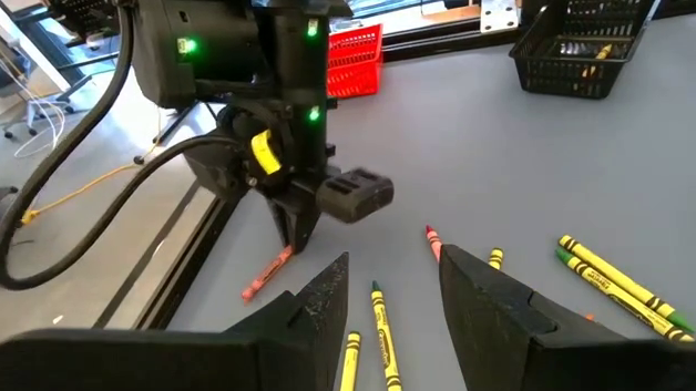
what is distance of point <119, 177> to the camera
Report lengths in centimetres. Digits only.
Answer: 237.4
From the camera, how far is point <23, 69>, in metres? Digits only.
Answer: 3.387
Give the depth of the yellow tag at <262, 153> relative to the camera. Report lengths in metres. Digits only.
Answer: 0.253
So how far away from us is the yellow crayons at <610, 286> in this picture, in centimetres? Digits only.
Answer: 23.7
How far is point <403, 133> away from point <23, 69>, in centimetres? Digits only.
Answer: 442.0
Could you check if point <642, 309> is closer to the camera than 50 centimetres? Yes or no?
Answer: yes
